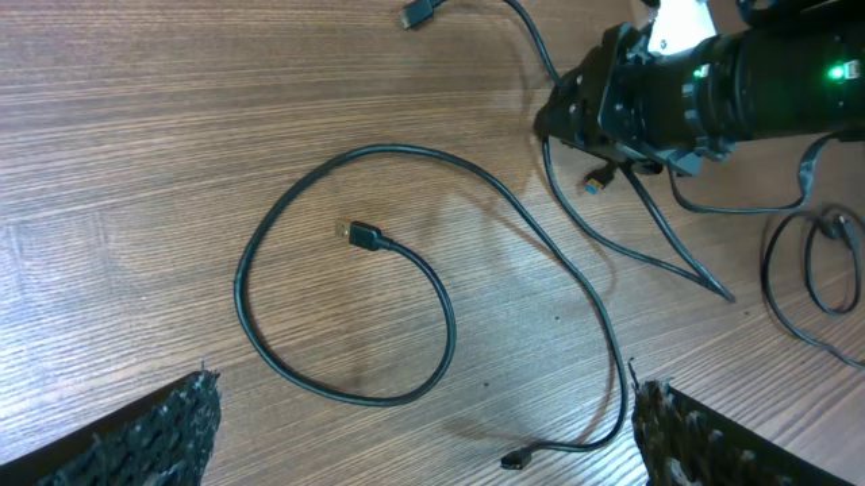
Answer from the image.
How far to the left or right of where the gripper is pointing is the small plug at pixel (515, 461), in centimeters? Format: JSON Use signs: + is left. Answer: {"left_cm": -5.7}
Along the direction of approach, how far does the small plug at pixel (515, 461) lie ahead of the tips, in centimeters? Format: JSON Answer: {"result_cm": 13.3}
